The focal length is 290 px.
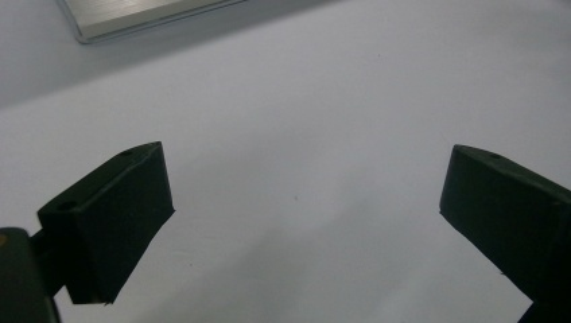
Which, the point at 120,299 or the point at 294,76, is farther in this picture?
the point at 294,76

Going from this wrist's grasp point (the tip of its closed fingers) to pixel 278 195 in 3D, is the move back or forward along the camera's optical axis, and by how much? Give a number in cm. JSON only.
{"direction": "forward", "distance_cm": 4.4}

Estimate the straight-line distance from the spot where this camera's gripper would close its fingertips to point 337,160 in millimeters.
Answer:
63

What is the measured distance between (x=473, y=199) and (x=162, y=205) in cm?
8.9

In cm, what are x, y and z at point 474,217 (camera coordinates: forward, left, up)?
(7.9, -5.1, -1.5)

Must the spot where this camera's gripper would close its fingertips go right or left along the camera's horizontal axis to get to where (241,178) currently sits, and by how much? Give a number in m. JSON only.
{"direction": "left", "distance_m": 0.034}

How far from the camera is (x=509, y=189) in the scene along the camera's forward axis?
0.224 feet

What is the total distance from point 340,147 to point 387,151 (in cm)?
2.9

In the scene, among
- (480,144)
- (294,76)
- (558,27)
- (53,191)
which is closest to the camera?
(53,191)

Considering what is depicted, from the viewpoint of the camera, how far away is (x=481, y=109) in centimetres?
20.6

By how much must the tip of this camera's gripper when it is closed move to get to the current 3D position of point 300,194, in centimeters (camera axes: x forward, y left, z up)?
(4.6, 0.2, -1.6)

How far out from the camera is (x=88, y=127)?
7.00 inches

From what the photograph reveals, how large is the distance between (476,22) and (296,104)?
0.22m

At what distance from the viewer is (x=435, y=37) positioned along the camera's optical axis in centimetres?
26.0

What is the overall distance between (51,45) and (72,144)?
114 mm

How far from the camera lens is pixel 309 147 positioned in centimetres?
17.7

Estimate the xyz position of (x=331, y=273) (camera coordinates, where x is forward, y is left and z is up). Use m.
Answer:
(0.133, -0.021, -0.051)

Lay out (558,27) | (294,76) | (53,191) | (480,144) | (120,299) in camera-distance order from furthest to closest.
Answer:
1. (558,27)
2. (294,76)
3. (480,144)
4. (53,191)
5. (120,299)

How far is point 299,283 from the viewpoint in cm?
13.0

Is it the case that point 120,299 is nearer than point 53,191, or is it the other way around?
point 120,299

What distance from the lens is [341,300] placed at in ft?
0.41

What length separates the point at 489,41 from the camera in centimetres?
26.2

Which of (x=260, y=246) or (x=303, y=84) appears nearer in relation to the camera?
(x=260, y=246)

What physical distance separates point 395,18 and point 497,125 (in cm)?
14.4

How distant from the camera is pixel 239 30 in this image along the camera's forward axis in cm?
25.0

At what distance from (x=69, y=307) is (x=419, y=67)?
256mm

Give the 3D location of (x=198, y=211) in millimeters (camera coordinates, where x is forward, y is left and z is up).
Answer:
(148, 44, -25)
